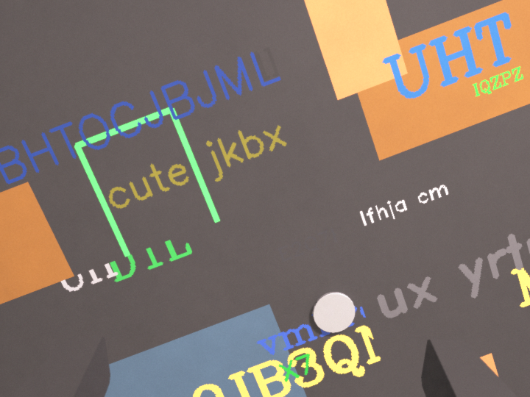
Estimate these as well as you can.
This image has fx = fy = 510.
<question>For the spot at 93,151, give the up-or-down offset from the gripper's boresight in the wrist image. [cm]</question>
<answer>up 1.3 cm</answer>
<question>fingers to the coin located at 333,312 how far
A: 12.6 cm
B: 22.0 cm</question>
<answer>A: 12.6 cm</answer>
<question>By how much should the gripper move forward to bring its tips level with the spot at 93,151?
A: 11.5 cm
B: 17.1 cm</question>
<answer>A: 11.5 cm</answer>
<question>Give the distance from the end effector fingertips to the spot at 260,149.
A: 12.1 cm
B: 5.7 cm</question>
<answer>A: 12.1 cm</answer>
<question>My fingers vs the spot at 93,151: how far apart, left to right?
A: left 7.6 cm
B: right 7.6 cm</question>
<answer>A: left 7.6 cm</answer>
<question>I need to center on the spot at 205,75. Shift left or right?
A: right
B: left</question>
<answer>B: left</answer>
